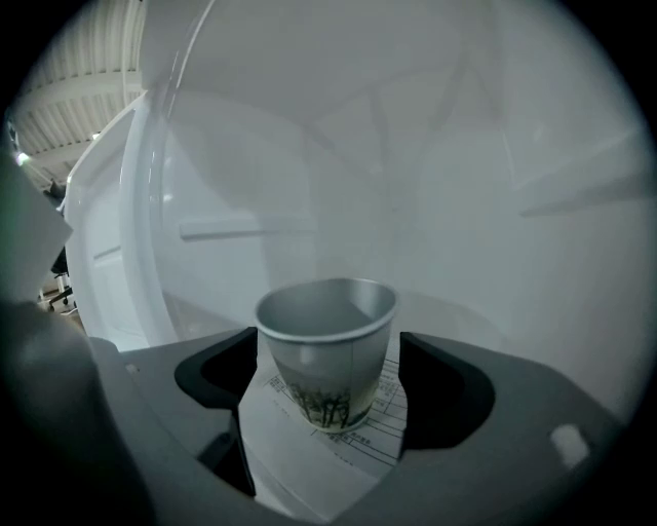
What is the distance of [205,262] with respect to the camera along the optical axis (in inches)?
13.12

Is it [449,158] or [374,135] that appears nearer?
[449,158]

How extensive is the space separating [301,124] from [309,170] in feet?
0.673

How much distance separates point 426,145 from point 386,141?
0.315 feet

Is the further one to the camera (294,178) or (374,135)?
(294,178)

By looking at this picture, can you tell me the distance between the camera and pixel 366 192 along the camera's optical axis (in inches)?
14.47

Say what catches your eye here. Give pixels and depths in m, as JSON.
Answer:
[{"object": "paper cup", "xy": [326, 354], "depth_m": 0.064}]

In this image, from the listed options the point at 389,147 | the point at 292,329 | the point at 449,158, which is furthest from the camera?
the point at 389,147

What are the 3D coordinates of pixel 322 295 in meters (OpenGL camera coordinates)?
(-0.003, -0.030, -0.120)

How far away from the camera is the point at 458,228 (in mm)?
245

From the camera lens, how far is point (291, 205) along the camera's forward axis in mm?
475

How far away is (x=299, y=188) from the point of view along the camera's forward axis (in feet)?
1.601

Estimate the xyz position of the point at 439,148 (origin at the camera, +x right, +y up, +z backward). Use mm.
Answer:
(230, 222, -237)

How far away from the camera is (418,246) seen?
0.304m

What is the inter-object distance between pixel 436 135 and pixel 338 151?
26.7cm

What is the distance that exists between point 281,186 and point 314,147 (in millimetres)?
182

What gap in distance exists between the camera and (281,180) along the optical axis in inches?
17.69

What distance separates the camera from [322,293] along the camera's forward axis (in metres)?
0.120
